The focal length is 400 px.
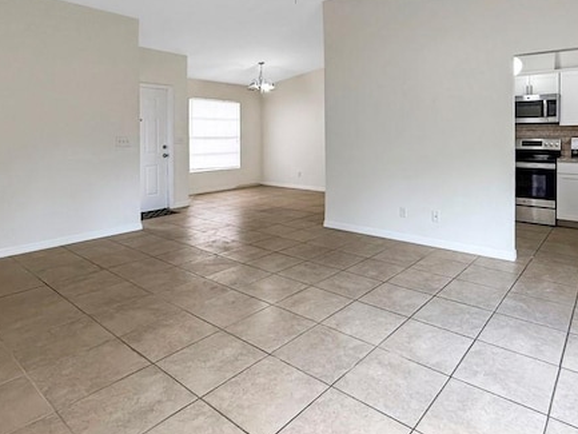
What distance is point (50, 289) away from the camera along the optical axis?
3.69 m

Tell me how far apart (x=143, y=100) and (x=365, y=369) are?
250 inches

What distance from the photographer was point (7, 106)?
4692 millimetres

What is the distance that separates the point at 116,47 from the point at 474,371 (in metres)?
5.57

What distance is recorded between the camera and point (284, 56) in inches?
315

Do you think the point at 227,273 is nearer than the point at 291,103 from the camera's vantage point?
Yes

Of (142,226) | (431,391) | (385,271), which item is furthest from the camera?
(142,226)

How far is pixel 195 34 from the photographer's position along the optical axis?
247 inches

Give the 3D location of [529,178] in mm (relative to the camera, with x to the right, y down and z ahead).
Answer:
(3596, -577, 5586)

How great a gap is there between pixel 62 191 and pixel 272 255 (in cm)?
272

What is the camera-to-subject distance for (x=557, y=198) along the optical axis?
5.32 meters

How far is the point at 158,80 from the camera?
284 inches

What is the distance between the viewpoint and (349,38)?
16.9 ft

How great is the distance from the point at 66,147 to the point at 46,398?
378cm

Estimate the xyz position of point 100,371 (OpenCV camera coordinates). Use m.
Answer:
(-1.02, 0.86, 2.31)

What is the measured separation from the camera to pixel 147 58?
23.2 ft

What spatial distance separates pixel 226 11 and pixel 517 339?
509 centimetres

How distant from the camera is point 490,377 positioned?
78.9 inches

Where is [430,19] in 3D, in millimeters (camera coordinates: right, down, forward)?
(1581, -2182, 4318)

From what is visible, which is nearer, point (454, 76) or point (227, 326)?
point (227, 326)

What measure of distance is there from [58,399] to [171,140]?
5.96m

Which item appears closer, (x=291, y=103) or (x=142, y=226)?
(x=142, y=226)

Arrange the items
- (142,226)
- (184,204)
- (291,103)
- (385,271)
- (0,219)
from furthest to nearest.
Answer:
(291,103), (184,204), (142,226), (0,219), (385,271)
